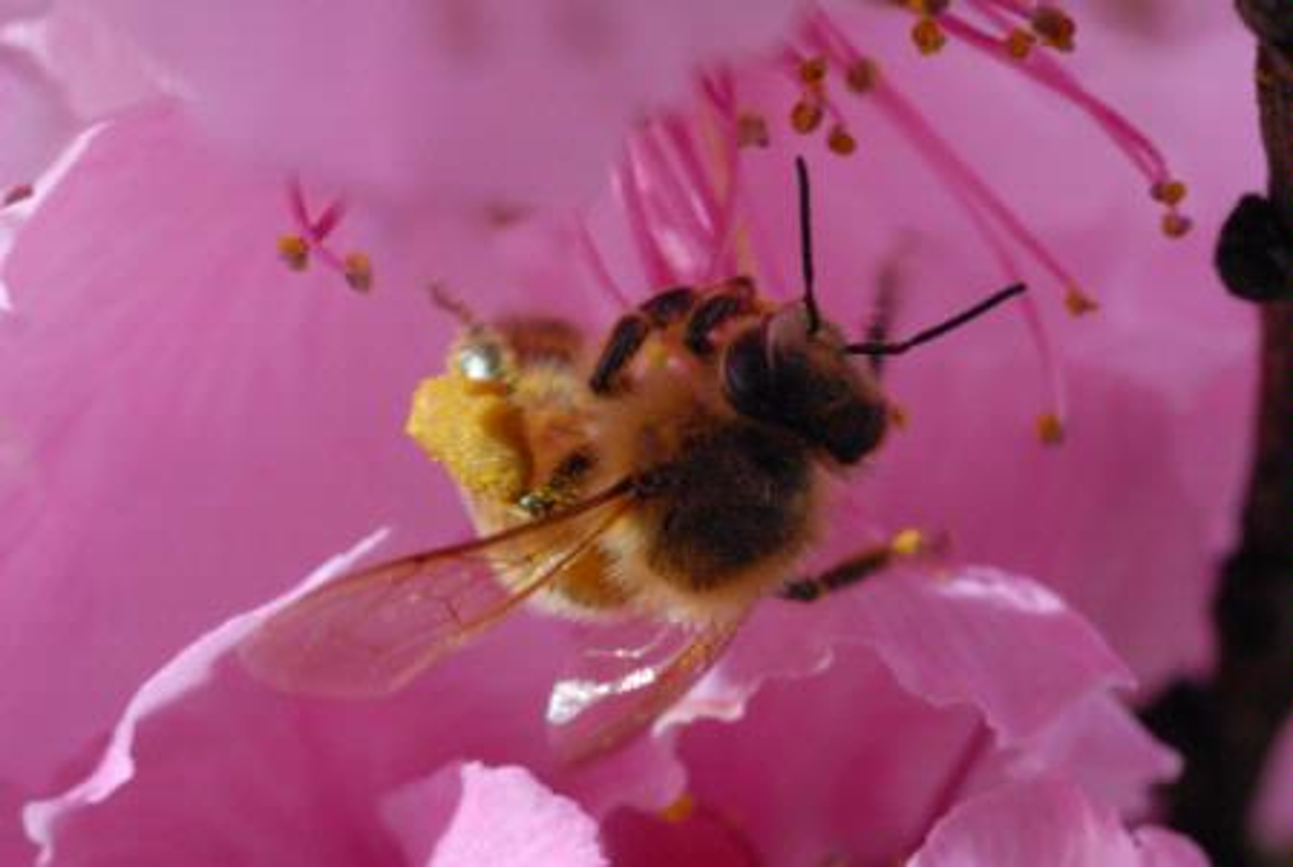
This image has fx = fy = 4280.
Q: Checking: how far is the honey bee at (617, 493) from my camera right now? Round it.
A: I'd say 9 cm.
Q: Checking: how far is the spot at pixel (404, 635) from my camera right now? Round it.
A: I'd say 9 cm.
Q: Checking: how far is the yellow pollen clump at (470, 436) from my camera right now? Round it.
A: I'd say 9 cm.
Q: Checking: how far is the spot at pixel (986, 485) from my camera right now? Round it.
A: I'd say 11 cm.
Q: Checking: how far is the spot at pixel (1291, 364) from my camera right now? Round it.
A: I'd say 10 cm.
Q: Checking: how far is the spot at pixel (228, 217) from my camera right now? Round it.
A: I'd say 10 cm.
